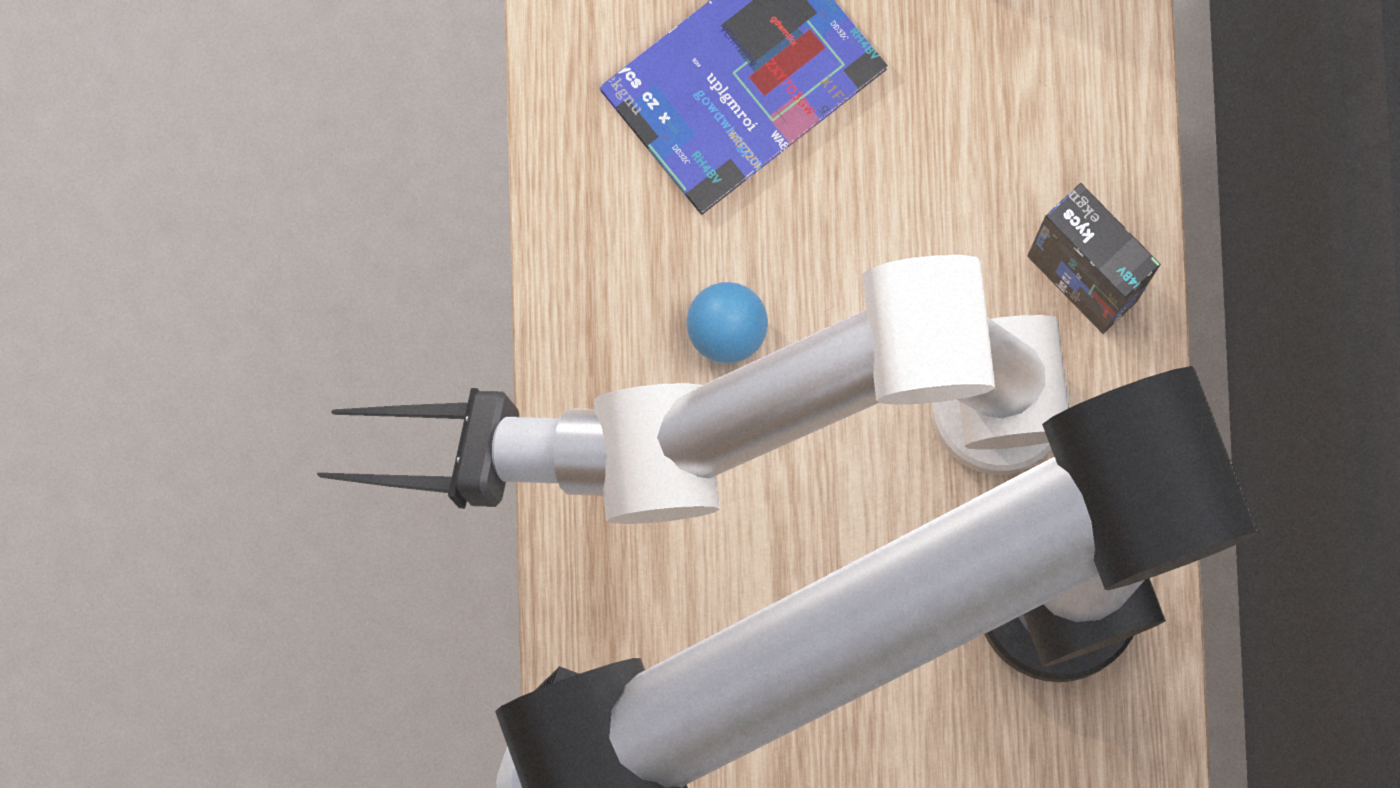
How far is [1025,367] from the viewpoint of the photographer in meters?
3.155

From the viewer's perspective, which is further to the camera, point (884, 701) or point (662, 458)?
point (884, 701)

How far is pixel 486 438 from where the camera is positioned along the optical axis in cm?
313.5

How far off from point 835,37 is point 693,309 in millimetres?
264

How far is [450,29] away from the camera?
4.274 meters

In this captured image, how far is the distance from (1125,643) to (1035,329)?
284 millimetres

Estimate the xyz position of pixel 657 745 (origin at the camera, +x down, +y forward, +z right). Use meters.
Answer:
(0.224, 2.655, -0.027)

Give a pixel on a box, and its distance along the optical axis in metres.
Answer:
(1092, 258), 3.246 metres

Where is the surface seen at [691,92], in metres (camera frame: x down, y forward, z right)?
(-0.249, 3.430, -0.007)

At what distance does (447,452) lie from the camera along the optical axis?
13.811 feet

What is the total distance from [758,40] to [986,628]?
95.4 cm

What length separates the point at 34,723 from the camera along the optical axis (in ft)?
13.674

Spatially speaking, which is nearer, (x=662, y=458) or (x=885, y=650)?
(x=885, y=650)

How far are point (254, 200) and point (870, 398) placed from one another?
55.30 inches

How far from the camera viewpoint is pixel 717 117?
11.242 ft

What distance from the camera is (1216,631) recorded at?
4185 millimetres

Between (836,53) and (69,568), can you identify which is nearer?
(836,53)

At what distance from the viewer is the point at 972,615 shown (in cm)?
258.2
